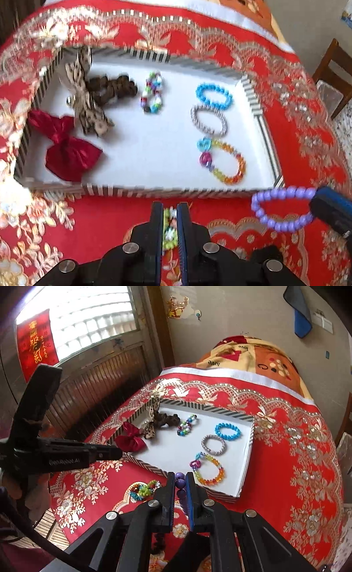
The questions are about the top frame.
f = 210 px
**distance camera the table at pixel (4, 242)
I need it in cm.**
14.9 centimeters.

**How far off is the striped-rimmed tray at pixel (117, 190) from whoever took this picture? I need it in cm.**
19.1 centimeters.

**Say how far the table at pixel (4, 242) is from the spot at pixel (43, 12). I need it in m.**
0.467 meters.

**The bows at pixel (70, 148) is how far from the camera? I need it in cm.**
21.2 centimeters.

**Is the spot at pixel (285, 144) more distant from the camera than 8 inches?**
Yes.

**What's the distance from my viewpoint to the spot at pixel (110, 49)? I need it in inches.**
11.7 inches.

